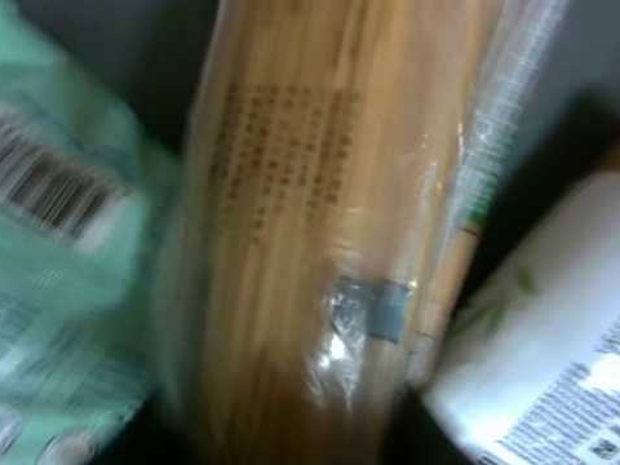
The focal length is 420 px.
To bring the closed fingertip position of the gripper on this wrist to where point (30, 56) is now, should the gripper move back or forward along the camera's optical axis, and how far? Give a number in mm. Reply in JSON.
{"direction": "forward", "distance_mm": 19}

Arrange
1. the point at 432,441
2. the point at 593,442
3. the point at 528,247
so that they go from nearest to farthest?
1. the point at 432,441
2. the point at 593,442
3. the point at 528,247

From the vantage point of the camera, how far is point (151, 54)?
0.12m

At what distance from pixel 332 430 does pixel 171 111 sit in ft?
0.33

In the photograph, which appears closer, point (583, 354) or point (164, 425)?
point (164, 425)

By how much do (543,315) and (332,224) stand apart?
79 mm

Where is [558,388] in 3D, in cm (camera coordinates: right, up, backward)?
(6.1, -3.8, -10.8)

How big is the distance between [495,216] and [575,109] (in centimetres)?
4.0

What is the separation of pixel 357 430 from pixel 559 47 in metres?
0.13

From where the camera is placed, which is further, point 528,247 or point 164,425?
point 528,247

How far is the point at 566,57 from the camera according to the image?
0.431 ft

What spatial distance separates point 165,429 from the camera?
6.4 centimetres

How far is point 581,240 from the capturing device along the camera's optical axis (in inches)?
4.57

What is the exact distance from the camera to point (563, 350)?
0.11 m

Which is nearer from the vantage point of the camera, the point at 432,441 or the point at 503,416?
the point at 432,441

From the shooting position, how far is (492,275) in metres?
0.14

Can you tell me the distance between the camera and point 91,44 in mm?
117

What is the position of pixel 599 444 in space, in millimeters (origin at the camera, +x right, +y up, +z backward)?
(69, -51, -106)

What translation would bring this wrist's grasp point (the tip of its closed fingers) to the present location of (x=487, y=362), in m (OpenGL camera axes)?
(0.057, -0.001, -0.021)

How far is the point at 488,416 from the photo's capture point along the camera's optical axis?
0.370 ft

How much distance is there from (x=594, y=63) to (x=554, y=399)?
0.323ft

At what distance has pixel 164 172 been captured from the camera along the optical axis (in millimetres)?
123

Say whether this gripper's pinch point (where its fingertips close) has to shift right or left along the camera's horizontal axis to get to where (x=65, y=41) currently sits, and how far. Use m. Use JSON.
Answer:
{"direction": "left", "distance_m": 0.062}

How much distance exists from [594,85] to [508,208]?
0.04 m

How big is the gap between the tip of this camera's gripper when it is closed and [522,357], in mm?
66

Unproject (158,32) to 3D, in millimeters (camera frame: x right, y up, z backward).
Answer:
(-45, 59, -119)

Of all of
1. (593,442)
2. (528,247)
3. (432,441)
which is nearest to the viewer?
(432,441)
